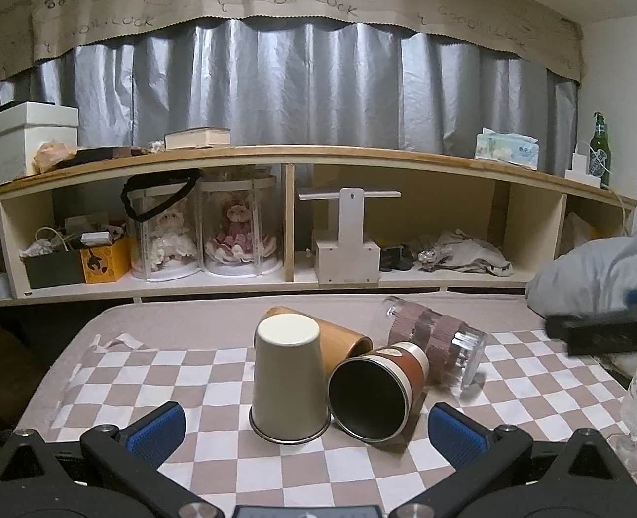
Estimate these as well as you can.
point [21, 499] z-depth:
4.2 centimeters
measured depth of point [322, 122]:
100.0 centimeters
sensor-to-point [129, 365] distance:
41.2 centimeters
point [322, 122] → point [452, 177] length:
39.9 centimeters
foreground pick, point [107, 372] vs point [452, 177]:
point [107, 372]
range point [129, 365] to point [107, 372]:
3.1 centimeters
